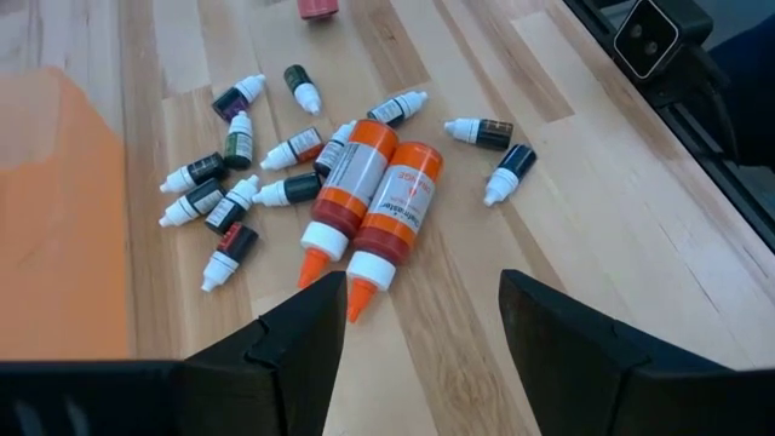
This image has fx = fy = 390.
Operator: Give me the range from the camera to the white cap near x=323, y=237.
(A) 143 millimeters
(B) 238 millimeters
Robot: B
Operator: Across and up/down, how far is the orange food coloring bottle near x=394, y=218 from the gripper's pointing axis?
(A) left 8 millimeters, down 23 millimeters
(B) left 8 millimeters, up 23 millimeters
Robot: A
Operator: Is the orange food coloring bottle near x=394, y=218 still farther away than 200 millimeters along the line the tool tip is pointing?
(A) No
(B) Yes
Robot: A
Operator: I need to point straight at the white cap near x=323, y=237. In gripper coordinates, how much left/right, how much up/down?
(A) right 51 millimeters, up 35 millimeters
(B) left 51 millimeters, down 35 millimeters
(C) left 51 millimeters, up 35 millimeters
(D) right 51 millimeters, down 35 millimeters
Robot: B
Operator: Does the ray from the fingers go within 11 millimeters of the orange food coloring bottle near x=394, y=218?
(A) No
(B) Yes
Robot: A
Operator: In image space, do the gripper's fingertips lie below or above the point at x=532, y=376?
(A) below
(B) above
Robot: B
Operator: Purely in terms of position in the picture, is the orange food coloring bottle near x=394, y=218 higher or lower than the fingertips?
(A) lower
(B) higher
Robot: B
